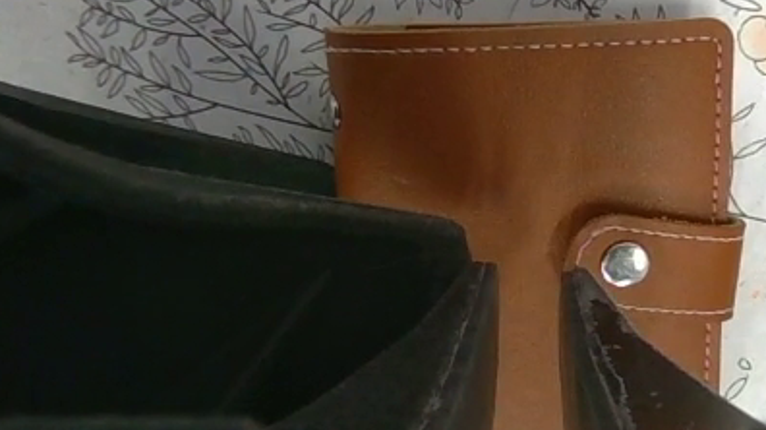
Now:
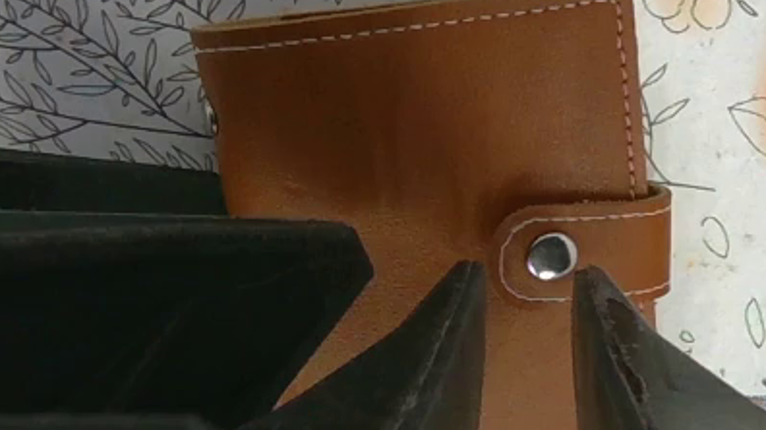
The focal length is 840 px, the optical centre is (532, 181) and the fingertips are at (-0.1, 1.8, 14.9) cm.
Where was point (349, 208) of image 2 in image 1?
[452, 206]
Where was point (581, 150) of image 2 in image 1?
[668, 174]
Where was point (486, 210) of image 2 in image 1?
[573, 218]
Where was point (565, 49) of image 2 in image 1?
[664, 80]
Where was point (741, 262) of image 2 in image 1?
out of view
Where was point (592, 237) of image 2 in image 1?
[665, 252]
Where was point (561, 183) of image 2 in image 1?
[647, 202]
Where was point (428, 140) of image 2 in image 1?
[532, 151]
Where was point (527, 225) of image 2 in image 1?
[606, 232]
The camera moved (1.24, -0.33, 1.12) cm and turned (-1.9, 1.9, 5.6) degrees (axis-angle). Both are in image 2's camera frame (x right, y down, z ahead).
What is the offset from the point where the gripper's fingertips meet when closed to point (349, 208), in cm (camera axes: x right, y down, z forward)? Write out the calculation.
Match in image 1: (452, 206)
Lens distortion: small
With the camera's turn undone = (452, 206) rotated by (1.9, -1.9, -5.6) degrees = (425, 187)
Shift in x = 425 - 349 = 76 px
Pixels from centre = 425 - 532 = -107 px
Depth = (focal length * move right - pixels from centre * move ahead) / shift = (840 * 1.24 - (-107) * 1.12) / 76 = (1041.6 - (-119.84)) / 76 = 1161.44 / 76 = 15.3 cm
Right of the camera = (x - centre x) * depth / focal length = (349 - 532) * 15.3 / 840 = -3.3 cm
Down from the camera = (y - centre y) * depth / focal length = (208 - 181) * 15.3 / 840 = 0.5 cm
Offset = (right, down, depth) - fingertips = (-3.3, 0.5, 15.3) - (-0.1, 1.8, 14.9) = (-3.2, -1.3, 0.4) cm
Would closing now pinch that exact spot? maybe
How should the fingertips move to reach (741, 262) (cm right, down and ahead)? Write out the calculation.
Match in image 1: out of view, so can't triangulate
Estimated depth ~ 18.7 cm
Right of the camera = (x - centre x) * depth / focal length = (741 - 532) * 18.7 / 840 = 4.7 cm
Down from the camera = (y - centre y) * depth / focal length = (262 - 181) * 18.7 / 840 = 1.8 cm
Offset = (right, down, depth) - fingertips = (4.7, 1.8, 18.7) - (-0.1, 1.8, 14.9) = (4.8, 0.0, 3.8) cm
Would closing now pinch that exact spot? no
